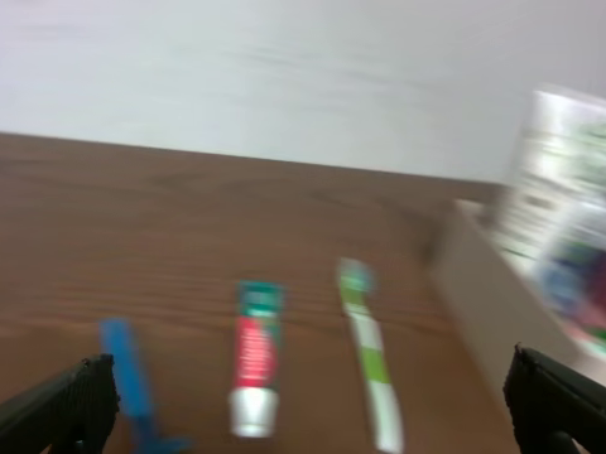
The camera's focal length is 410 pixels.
How far does the camera sit from the blurred razor at [126, 378]? Write numbers in words. ten inches
How far does the camera sit from the surface at [296, 433]? Write numbers in words. ten inches
How far does the camera sit from the surface at [342, 384]? Write numbers in words. twelve inches
How far does the camera sit from the surface at [183, 148]? Write numbers in words. twenty-three inches
How far does the camera sit from the surface at [371, 140]? Write numbers in words. twenty-five inches
How far does the camera sit from the surface at [121, 203]? Write numbers in words. eighteen inches
